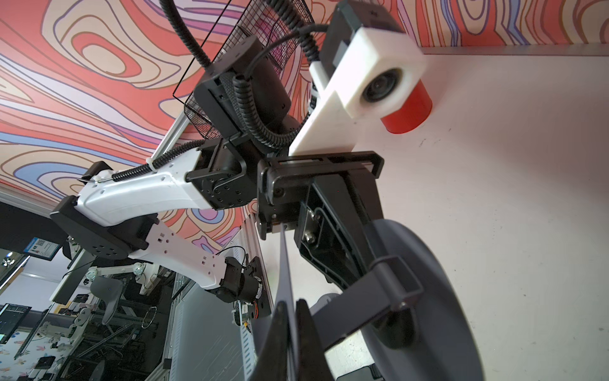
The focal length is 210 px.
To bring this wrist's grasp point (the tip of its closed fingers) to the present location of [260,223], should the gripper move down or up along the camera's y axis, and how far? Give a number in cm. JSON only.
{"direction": "up", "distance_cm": 2.6}

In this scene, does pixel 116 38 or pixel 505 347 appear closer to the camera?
pixel 505 347

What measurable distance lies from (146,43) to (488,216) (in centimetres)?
79.7

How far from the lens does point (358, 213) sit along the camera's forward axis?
0.14m

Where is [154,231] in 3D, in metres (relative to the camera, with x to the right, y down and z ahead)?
(-0.252, 0.070, 0.387)

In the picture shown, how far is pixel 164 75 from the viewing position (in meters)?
0.58

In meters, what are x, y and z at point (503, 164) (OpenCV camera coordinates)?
(0.333, -0.038, 0.339)

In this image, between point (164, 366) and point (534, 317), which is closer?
point (534, 317)

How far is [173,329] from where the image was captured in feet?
2.76

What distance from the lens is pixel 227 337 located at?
598 mm

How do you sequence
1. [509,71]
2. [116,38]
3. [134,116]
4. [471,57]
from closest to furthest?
[509,71]
[471,57]
[116,38]
[134,116]

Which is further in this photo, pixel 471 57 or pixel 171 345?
pixel 171 345

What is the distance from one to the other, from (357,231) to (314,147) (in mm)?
63

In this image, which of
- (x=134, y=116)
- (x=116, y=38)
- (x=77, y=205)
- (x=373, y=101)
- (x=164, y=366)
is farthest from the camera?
(x=164, y=366)

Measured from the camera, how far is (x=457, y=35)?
51.5cm

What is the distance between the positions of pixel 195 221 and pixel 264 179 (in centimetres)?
76.0

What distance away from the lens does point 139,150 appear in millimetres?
643

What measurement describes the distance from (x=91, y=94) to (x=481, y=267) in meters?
0.89

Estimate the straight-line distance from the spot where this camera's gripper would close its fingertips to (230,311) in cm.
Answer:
64.9

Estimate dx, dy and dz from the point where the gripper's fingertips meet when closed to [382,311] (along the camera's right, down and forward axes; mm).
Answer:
(37, -3, -6)

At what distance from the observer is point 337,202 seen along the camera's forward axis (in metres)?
0.13

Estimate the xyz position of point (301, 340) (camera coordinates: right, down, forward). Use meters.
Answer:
(0.002, 0.045, 0.068)

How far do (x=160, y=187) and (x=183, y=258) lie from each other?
0.21m

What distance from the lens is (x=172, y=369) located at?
28.22 inches

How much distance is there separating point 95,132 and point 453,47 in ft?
3.18

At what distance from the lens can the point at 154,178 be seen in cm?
26.9

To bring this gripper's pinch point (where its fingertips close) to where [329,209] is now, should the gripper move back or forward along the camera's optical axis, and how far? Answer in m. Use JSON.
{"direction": "forward", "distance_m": 0.034}
